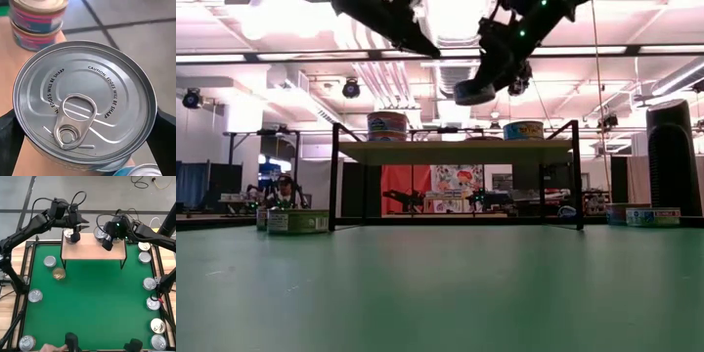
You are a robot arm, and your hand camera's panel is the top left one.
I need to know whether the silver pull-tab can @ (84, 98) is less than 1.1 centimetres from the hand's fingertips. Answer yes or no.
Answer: No.
